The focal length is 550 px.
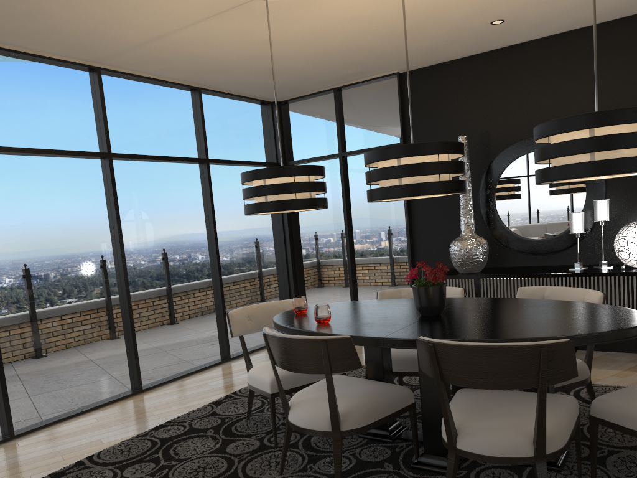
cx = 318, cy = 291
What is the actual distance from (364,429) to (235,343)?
10.9 ft

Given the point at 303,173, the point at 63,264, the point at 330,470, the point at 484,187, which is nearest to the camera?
the point at 330,470

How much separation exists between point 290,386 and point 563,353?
1.71 m

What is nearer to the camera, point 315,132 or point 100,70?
point 100,70

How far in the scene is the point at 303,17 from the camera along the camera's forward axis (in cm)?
378

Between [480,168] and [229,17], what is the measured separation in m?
2.68

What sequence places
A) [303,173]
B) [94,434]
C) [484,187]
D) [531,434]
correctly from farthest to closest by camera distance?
1. [484,187]
2. [94,434]
3. [303,173]
4. [531,434]

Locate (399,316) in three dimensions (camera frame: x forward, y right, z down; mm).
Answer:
(3085, 453, 139)

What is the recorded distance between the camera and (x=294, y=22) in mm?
3864

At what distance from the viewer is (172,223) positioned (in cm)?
513

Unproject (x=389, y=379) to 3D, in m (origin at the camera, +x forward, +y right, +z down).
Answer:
(3.30, 0.43, 0.53)

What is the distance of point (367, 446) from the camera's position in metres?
3.20

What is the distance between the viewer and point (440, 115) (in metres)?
5.31

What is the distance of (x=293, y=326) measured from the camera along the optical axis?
3.07 m

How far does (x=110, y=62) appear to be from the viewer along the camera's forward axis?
437 cm

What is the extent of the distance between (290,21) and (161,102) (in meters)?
1.72

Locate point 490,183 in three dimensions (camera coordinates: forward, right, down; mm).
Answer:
(5110, 1601, -1008)

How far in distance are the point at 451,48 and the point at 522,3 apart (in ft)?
3.21

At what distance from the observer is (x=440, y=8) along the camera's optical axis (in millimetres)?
3839

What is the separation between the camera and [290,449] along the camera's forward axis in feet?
10.7

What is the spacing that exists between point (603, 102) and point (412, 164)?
9.08ft

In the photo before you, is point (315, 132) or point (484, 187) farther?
point (315, 132)

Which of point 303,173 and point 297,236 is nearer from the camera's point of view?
point 303,173
